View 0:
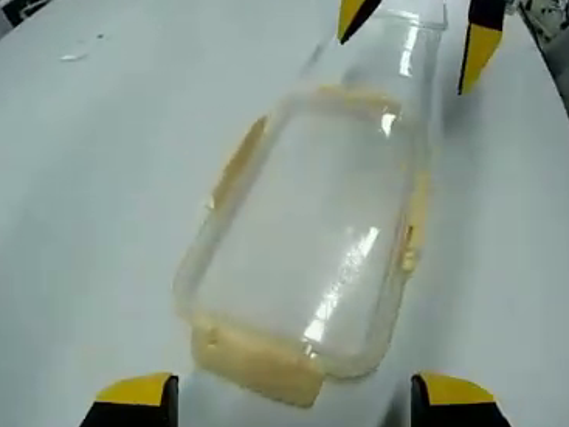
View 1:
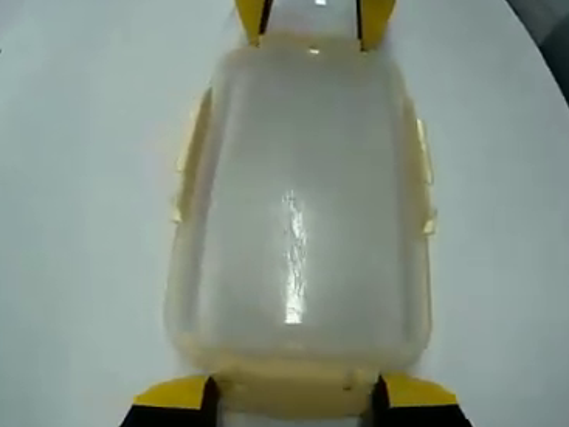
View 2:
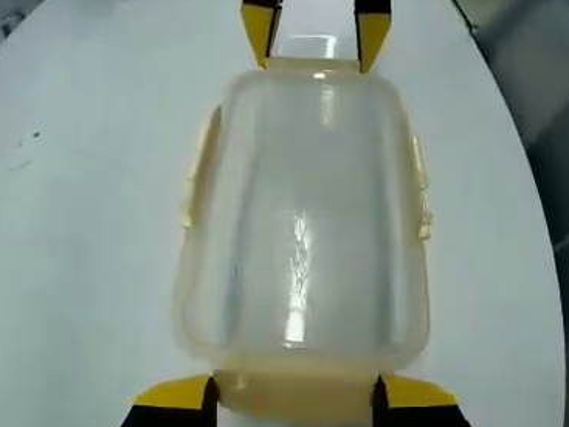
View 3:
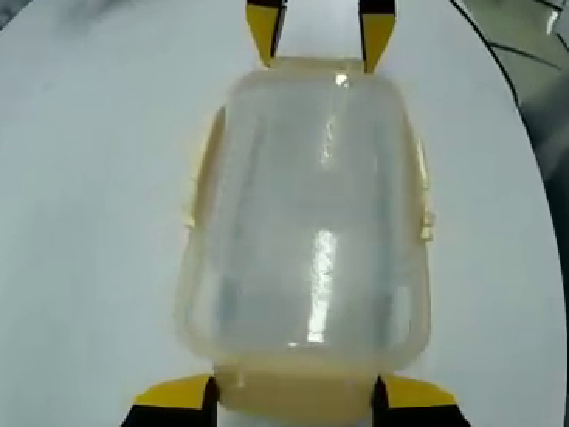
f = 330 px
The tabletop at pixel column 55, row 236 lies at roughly 9.7in from the camera.
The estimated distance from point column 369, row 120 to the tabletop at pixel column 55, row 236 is 11.2in.
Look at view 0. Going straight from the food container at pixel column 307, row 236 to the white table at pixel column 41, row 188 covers 8.7in.
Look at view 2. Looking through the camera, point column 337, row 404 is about 4.2in away.
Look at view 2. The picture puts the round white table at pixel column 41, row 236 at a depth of 10.7in.
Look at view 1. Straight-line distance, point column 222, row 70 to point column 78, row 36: 7.1in.
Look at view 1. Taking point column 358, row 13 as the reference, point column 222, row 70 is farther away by 1.0in.
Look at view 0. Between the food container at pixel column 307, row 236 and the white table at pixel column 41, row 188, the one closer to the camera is the food container.
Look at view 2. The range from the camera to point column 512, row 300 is 7.9in.
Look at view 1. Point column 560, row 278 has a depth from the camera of 5.0in.
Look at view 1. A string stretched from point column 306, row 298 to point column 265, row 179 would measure 2.3in.
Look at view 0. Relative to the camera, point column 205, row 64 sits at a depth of 11.1in.
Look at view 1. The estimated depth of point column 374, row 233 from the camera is 5.5in.
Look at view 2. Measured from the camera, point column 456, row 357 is 7.4in away.
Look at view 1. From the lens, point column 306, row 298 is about 5.2in away.
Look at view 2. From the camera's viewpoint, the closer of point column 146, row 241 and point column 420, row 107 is point column 146, row 241.
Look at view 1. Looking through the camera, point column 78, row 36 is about 9.1in away.
